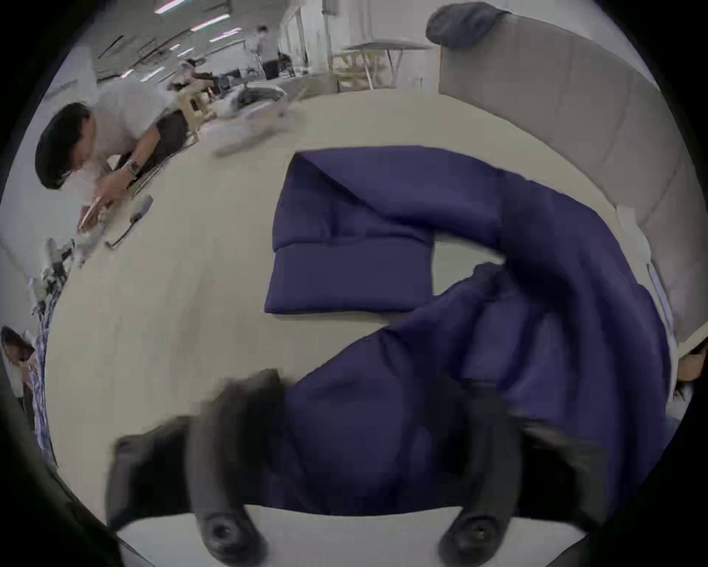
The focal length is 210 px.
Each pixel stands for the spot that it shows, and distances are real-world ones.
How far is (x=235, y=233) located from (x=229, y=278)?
45mm

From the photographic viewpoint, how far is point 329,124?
278 mm

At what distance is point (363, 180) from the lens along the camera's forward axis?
0.146 metres

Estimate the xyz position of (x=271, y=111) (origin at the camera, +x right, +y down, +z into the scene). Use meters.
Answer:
(-0.153, -0.318, 0.280)

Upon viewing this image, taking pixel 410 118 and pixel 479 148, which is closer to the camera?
pixel 479 148

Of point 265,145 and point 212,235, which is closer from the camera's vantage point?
point 212,235

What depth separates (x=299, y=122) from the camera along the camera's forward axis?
0.306 metres

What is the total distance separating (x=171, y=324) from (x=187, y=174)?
0.304 m

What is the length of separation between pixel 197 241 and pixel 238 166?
0.453 ft

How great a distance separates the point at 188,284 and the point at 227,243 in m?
0.047

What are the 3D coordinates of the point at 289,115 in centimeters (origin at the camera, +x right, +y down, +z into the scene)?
(-14.3, -36.9, 34.9)

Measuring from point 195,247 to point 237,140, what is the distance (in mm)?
259

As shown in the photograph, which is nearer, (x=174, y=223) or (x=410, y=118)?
(x=174, y=223)

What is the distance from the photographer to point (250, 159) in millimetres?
232

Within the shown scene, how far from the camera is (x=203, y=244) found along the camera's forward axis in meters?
0.154

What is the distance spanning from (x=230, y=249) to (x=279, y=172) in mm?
110

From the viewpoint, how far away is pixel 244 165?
0.738ft

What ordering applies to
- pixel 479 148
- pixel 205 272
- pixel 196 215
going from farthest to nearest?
pixel 479 148 > pixel 196 215 > pixel 205 272

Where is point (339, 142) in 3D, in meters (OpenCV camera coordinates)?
(-0.020, -0.180, 0.229)

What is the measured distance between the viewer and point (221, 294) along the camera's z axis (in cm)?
12.9

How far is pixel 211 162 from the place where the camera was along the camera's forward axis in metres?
0.258

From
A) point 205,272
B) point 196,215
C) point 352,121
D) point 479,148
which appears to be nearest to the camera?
point 205,272

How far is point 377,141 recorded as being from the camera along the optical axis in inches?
8.82
